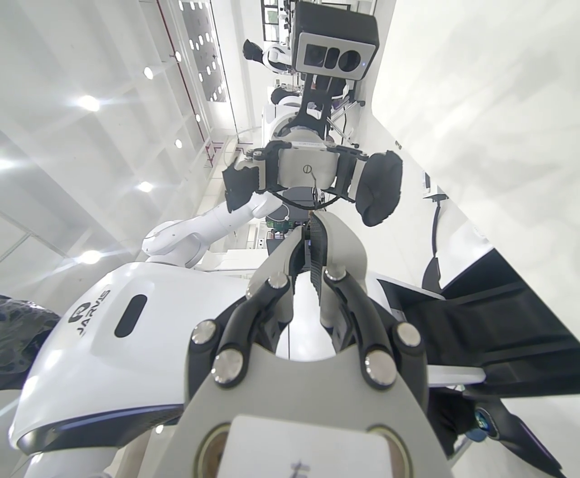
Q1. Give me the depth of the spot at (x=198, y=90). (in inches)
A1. It's 240.1 in away.

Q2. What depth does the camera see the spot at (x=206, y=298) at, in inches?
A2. The camera is 15.4 in from the spot at (x=206, y=298).

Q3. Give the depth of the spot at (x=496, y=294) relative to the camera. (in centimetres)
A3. The depth is 57.2 cm.

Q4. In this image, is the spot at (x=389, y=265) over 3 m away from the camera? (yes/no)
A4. No.

